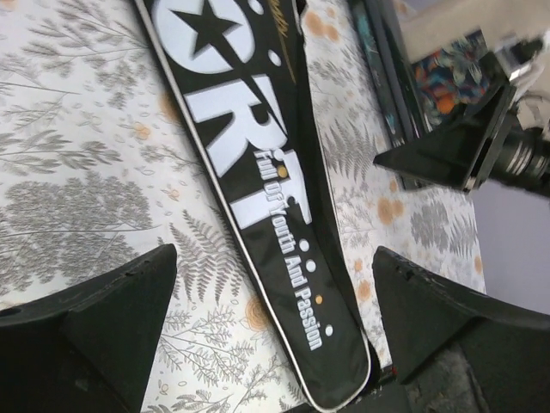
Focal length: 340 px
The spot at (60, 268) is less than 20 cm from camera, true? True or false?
false
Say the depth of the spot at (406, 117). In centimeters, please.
55 cm
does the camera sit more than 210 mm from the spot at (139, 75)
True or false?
true
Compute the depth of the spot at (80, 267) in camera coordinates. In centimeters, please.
27 cm
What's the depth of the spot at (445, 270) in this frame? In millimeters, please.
657 mm
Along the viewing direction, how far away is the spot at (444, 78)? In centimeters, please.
59 cm
